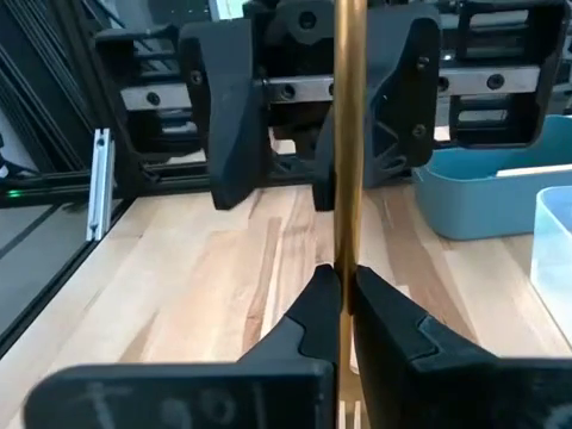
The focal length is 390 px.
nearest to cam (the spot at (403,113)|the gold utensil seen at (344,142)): gold utensil seen at (344,142)
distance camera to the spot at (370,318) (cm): 7.7
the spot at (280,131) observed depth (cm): 18.0
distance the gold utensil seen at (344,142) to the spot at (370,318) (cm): 3.7
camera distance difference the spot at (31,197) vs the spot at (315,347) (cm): 56.2
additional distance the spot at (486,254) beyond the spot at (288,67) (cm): 21.4
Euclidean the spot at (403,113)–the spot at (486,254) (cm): 29.3
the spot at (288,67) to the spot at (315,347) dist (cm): 12.8
